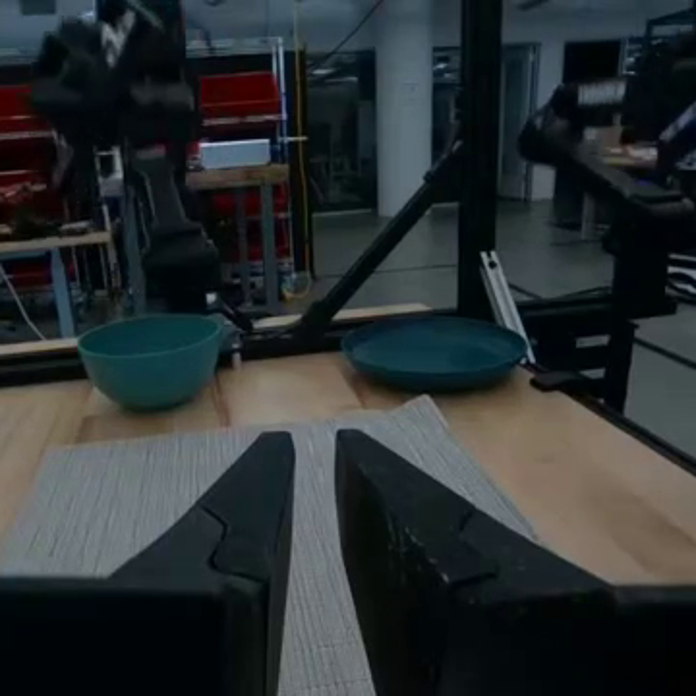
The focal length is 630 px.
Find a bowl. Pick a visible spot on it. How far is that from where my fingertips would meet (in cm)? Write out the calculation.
Where the fingertips would meet: at (325, 463), depth: about 11.0 cm
Bowl: at (167, 374), depth: about 60.5 cm
Forward = object depth - fingertip depth = 60.5 - 11.0 = 49.5 cm
Right of the fingertips: about -10.6 cm
Down from the fingertips: about 0.0 cm
Total distance = sqrt(forward^2 + right^2 + down^2) = sqrt(49.5^2 + (-10.6)^2 + 0.0^2) = 50.6 cm
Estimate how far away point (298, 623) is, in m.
0.349
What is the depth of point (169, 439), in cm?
57.8
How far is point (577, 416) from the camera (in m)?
0.576
